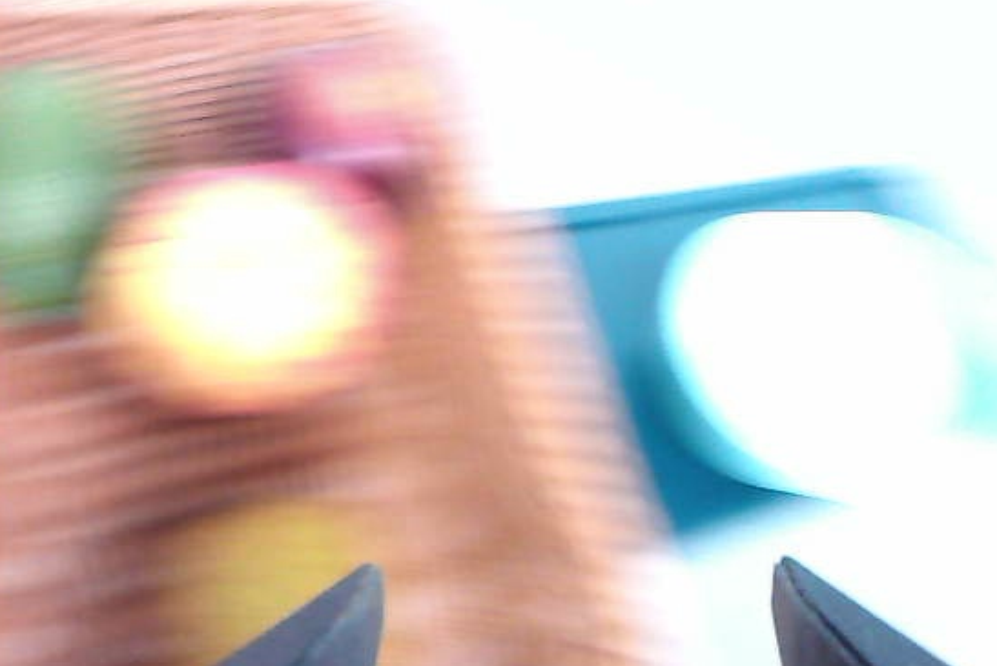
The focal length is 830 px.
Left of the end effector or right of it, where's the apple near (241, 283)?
left
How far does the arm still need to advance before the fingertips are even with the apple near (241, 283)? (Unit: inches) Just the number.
4.7
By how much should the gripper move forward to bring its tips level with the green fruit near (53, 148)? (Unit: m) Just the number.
0.144
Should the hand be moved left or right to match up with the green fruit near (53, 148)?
left
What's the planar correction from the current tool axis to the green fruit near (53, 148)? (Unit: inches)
left: 6.0, then up: 2.0
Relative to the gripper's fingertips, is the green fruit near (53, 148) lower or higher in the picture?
higher
